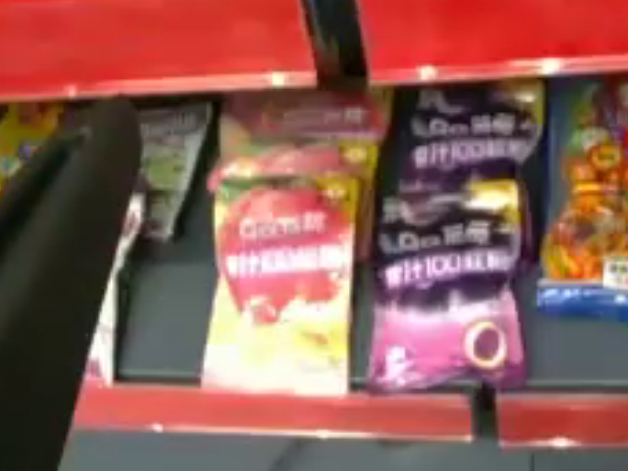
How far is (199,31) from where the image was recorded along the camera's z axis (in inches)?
11.87

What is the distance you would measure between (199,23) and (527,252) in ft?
1.316

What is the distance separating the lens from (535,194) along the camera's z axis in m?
0.659

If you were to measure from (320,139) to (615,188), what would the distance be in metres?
0.238

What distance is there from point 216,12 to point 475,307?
38.6 centimetres

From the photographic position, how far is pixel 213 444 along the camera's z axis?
3.533 ft

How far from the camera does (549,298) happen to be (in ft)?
1.995

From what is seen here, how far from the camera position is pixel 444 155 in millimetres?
694

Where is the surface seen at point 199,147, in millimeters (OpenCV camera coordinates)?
(-94, -75, 781)

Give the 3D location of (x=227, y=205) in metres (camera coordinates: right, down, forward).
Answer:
(-0.064, -0.023, 0.710)

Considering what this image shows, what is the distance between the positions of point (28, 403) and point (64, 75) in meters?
0.252

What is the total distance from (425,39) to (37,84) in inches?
5.69

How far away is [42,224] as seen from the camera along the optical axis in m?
0.103

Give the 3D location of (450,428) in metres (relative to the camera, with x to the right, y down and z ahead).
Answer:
(0.098, 0.136, 0.638)

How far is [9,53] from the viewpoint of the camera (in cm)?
33.0

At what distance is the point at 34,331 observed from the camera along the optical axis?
0.096 meters

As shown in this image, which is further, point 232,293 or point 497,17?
point 232,293

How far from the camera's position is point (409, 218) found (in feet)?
2.236

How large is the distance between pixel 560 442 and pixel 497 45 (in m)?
0.421
